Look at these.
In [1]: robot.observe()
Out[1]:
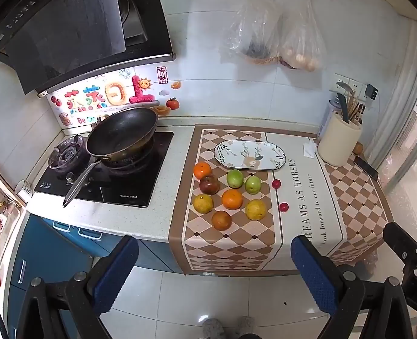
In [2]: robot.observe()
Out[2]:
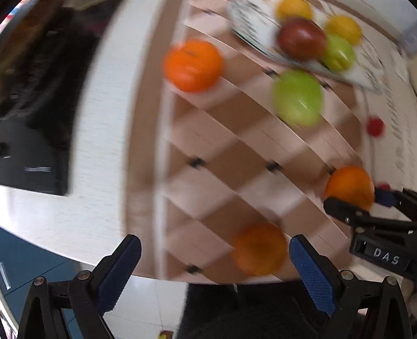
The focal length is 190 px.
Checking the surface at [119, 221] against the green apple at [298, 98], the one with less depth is the green apple at [298, 98].
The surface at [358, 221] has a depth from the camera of 10.3 cm.
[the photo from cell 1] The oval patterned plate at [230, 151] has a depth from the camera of 73.4 cm.
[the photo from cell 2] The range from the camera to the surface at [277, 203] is 18.8 cm.
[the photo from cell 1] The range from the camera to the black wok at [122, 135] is 74.2 cm.
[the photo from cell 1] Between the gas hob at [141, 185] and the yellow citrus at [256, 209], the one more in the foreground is the yellow citrus.
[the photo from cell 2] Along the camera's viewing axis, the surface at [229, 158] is 19.2 cm out.
